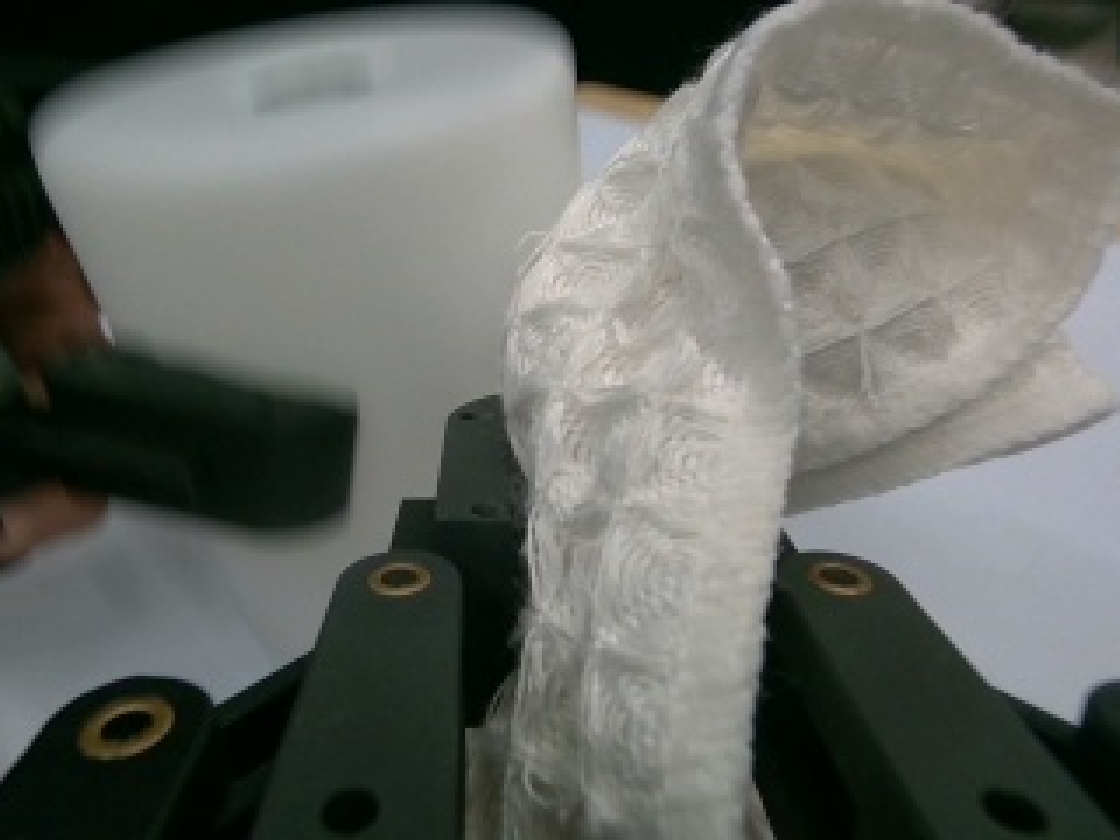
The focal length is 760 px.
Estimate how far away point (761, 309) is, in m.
0.07
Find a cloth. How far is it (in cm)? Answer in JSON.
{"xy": [701, 439], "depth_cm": 6.8}
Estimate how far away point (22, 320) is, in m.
0.16
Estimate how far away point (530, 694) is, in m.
0.07
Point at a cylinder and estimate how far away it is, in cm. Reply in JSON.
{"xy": [299, 211], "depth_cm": 9.8}
